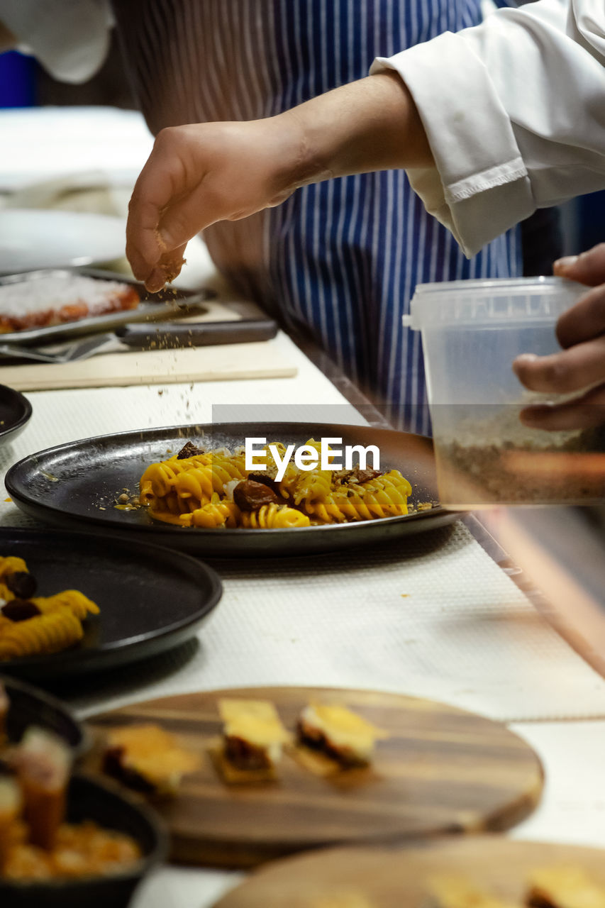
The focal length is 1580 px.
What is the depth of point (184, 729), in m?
0.882
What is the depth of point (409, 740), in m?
0.880
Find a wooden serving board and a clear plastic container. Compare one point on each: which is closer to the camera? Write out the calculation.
Wooden serving board: at (342, 804), depth ~ 83.2 cm
Clear plastic container: at (496, 393), depth ~ 104.9 cm
Comparison: 83.2 < 104.9
Closer to the camera: wooden serving board
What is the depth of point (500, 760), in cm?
86.5
